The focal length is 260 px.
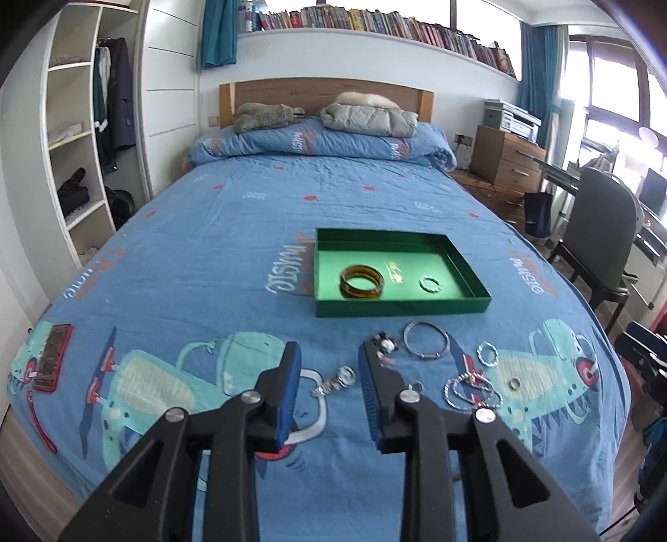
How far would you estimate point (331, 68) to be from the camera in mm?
1355

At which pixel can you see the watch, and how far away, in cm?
(336, 382), 29.8 cm

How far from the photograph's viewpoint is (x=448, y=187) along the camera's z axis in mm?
1062

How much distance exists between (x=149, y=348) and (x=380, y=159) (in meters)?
1.41

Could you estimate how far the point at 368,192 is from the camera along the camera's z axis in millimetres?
843

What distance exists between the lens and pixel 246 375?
297mm

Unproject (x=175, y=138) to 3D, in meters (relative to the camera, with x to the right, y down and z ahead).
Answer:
(-1.040, -0.960, 1.294)

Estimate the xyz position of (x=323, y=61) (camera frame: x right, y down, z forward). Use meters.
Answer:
(-0.047, -1.550, 1.321)

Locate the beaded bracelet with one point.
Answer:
[386,346]

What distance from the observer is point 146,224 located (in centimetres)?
62.8

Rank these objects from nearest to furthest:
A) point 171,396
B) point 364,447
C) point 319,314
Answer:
point 364,447 → point 171,396 → point 319,314

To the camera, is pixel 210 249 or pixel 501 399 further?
pixel 210 249

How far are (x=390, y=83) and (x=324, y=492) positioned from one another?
2.05 meters

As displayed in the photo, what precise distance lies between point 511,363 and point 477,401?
3.97 inches

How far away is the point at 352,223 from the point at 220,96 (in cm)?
166.4

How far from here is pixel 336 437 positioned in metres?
0.25

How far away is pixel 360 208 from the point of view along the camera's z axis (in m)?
0.71

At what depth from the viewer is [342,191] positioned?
826 millimetres

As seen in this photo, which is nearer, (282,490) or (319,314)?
(282,490)
